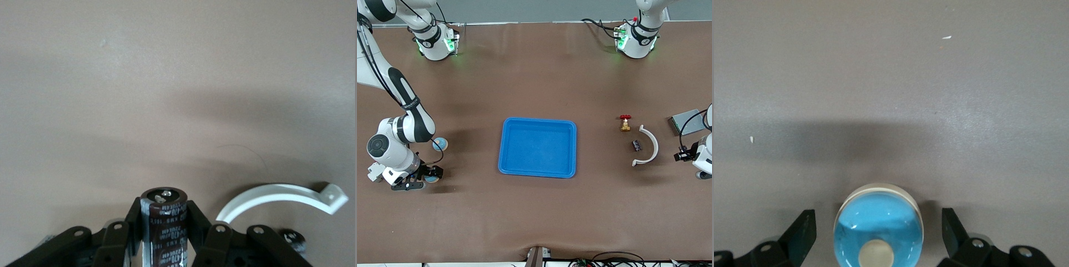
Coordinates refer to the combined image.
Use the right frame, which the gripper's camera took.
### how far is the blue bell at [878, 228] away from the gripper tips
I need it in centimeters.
3.7 cm

